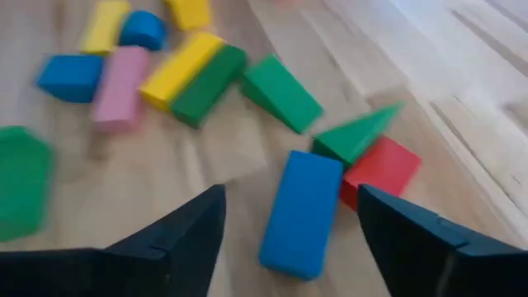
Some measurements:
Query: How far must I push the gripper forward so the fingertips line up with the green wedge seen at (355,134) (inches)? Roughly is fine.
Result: Around 2 inches
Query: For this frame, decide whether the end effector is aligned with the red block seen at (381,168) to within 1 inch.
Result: No
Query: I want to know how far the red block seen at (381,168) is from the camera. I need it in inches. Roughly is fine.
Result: Around 6 inches
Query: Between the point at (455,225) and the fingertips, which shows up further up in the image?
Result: The fingertips
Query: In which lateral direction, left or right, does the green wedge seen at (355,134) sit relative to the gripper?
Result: Right
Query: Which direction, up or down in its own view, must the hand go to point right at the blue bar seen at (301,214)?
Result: Down
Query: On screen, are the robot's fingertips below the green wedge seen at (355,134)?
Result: Yes
